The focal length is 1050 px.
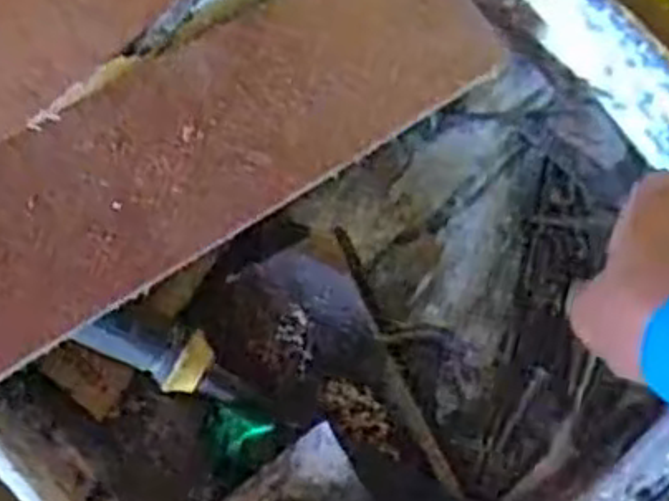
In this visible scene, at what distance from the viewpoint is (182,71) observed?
0.443m

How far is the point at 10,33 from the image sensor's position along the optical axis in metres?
0.511

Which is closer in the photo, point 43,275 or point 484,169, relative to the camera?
point 43,275

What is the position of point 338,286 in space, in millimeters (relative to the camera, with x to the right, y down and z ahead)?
(1, 16, 463)

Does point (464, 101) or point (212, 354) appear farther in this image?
point (464, 101)

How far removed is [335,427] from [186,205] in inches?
4.50

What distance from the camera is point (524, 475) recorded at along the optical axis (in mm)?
477

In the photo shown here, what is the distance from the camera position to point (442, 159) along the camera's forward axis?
495mm

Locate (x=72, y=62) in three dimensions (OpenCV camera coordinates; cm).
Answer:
(-13.2, -9.5, 51.5)

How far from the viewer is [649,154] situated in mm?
512

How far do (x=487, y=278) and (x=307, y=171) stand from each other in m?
0.098

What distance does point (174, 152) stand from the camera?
1.416 feet

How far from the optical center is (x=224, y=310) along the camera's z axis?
446 millimetres

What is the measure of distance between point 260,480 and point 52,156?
162 mm

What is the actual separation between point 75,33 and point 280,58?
12.4 centimetres

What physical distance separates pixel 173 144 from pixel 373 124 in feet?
0.318

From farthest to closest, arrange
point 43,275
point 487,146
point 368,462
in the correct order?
point 487,146
point 368,462
point 43,275

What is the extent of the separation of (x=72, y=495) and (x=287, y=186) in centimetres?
16.1

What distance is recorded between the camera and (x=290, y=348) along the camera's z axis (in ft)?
1.486

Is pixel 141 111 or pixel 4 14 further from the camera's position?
pixel 4 14

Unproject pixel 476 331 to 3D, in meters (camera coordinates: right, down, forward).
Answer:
(0.063, 0.037, 0.486)

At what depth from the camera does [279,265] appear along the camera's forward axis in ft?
1.493

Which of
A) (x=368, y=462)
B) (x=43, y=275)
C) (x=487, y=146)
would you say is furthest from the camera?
(x=487, y=146)
